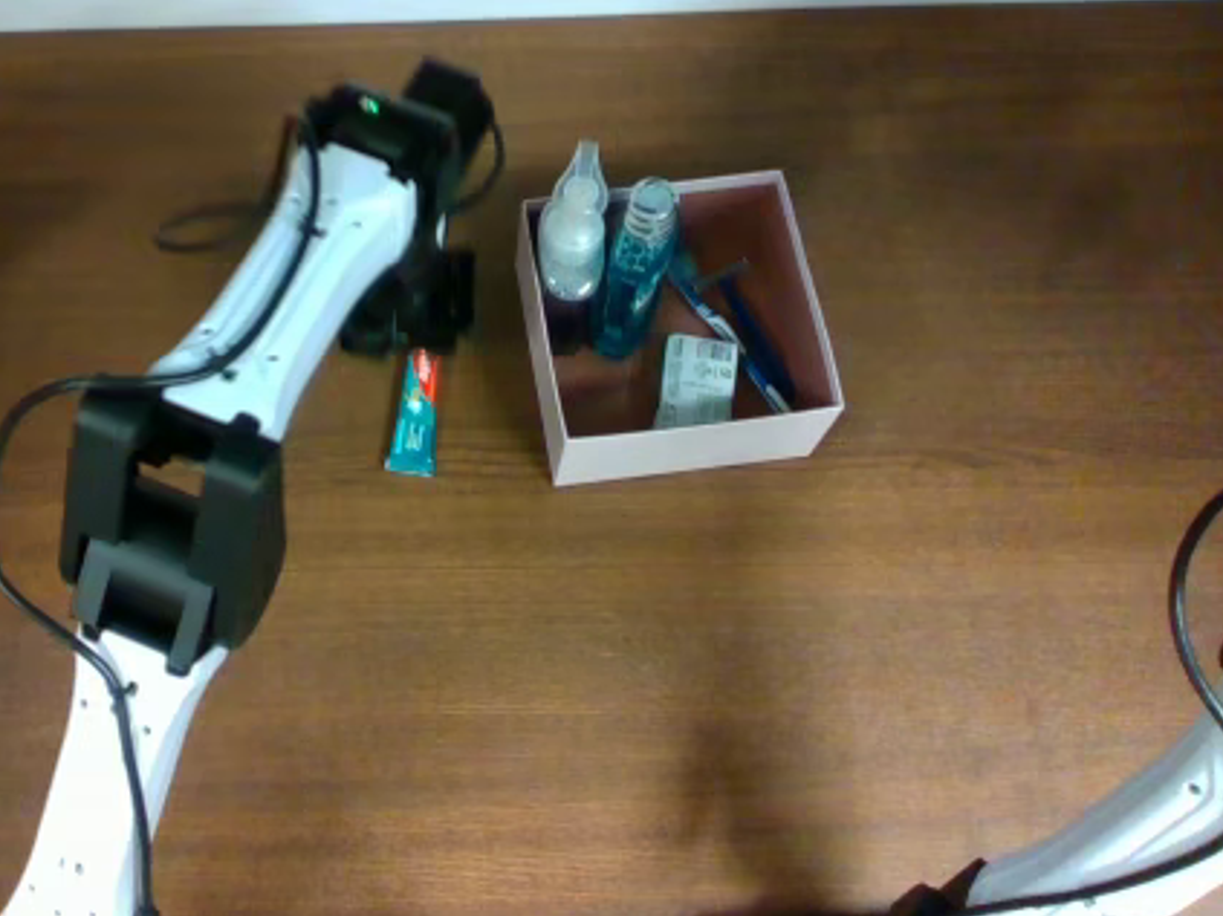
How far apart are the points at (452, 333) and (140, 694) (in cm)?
32.2
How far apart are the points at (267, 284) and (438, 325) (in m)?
0.238
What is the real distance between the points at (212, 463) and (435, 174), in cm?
21.7
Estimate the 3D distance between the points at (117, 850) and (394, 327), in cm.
35.7
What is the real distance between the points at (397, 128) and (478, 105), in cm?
12.7
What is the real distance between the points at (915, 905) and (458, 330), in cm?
42.1
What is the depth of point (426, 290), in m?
0.816
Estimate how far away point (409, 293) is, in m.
0.805
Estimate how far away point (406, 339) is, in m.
0.845
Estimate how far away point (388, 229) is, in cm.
66.7
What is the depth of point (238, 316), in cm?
60.7
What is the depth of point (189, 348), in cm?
59.7
